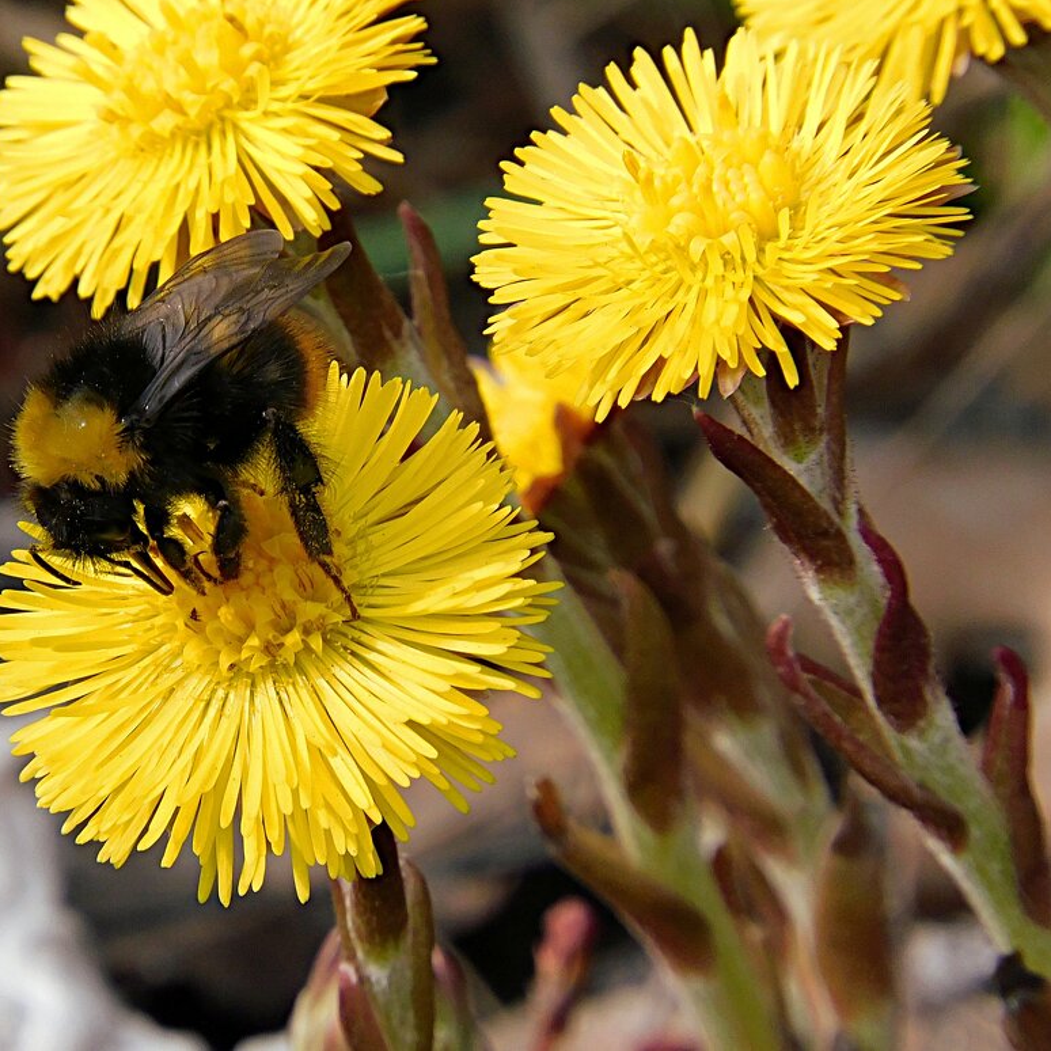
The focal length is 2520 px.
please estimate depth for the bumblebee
10.6 cm
